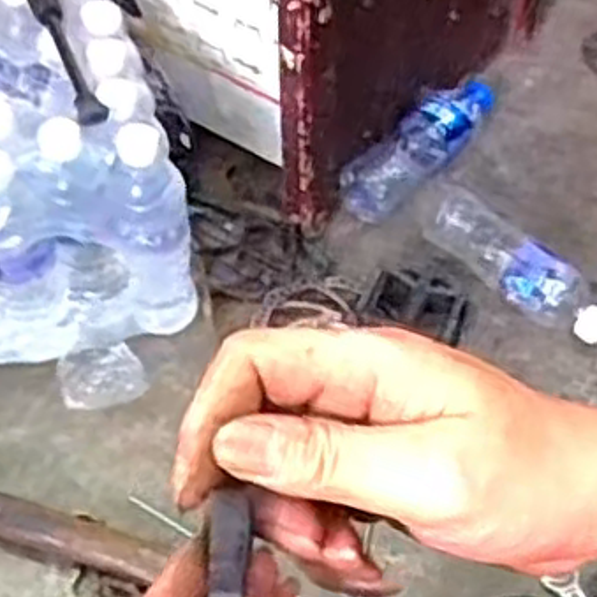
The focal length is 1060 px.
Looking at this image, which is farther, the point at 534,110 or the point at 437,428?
the point at 534,110

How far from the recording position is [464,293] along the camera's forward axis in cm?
101.1

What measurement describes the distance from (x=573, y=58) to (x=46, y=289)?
718 millimetres

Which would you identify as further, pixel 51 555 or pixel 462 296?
pixel 462 296

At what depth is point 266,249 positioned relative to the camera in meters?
1.071

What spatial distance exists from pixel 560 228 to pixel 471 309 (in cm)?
16.1

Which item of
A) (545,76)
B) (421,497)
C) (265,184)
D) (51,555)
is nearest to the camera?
(421,497)

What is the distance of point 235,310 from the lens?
1.012m

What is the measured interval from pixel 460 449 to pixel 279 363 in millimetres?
58

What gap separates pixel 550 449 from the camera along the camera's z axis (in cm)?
30.7

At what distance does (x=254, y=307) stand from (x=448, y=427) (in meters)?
0.720

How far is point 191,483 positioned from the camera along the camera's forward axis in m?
0.300

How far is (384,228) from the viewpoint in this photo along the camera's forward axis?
1.101 meters

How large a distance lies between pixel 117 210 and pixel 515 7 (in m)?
0.601

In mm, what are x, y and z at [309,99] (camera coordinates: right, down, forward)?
(10, -178, 950)

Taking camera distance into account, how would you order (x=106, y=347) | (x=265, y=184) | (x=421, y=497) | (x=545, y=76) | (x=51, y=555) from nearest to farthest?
(x=421, y=497) → (x=51, y=555) → (x=106, y=347) → (x=265, y=184) → (x=545, y=76)

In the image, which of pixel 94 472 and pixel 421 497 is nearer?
pixel 421 497

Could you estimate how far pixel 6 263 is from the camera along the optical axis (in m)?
0.885

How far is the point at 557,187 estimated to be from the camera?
1132mm

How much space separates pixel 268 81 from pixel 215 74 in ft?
0.232

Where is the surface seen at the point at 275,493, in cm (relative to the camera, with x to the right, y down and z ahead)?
(-0.7, 5.7, 31.0)

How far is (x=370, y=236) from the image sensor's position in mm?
1099

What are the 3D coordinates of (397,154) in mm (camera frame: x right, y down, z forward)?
(105, -153, 1122)
